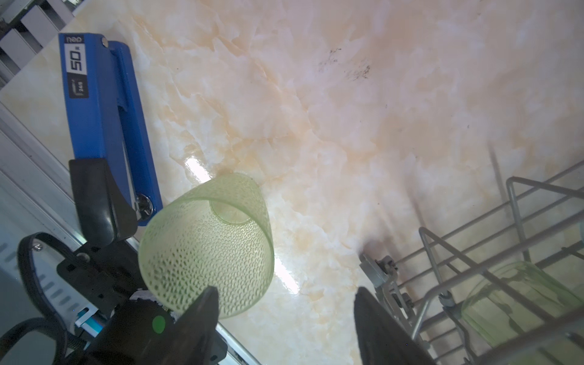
(1) I'd like the distance from the camera to the point at <63, 216>. (in cm)
Solution: 20.3 cm.
(2) I'd like the distance from the camera to the blue stapler at <101, 104>. (in cm)
Solution: 14.6 cm.
(3) I'd like the distance from the camera to the point at <491, 145>. (in cm)
Solution: 21.2 cm.
